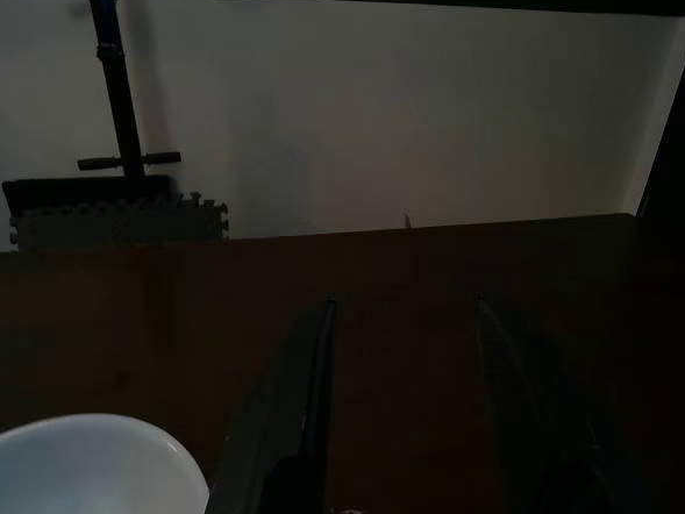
- Which is further into the scene, the surface at column 415, row 406 or the surface at column 116, row 306?
- The surface at column 116, row 306
- Distance between the surface at column 35, row 462 and the surface at column 209, row 423 please
Round it.
- 9 cm
- Is the surface at column 209, row 423 nearer the camera than the surface at column 611, row 341, or is it the reverse?
- The surface at column 209, row 423
- From this vantage point, how far off is the surface at column 656, row 340? Round it.
- 40 cm
- Answer this for the image: the surface at column 35, row 462 closer to the camera than the surface at column 72, row 397?
- Yes
- how far apart the surface at column 116, row 306 and the surface at column 656, row 340
Round it.
- 47 cm
- Give the 3D distance separating the surface at column 72, row 397 and the surface at column 611, row 341. Round it.
- 42 cm
